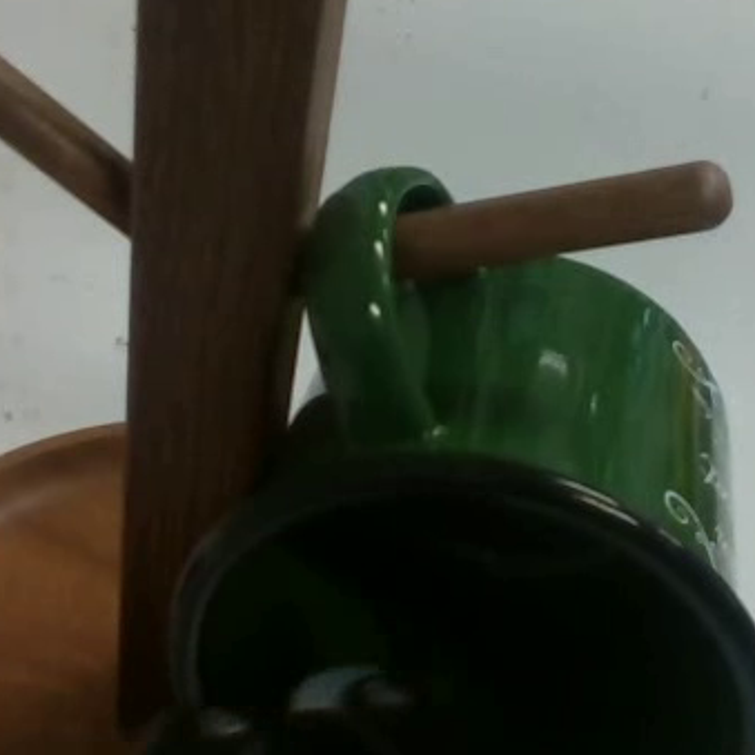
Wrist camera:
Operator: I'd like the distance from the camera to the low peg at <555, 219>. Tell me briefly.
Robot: The low peg at <555, 219> appears at a camera distance of 18.3cm.
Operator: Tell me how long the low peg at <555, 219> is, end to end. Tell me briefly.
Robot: Along its longest axis, the low peg at <555, 219> measures 4.8cm.
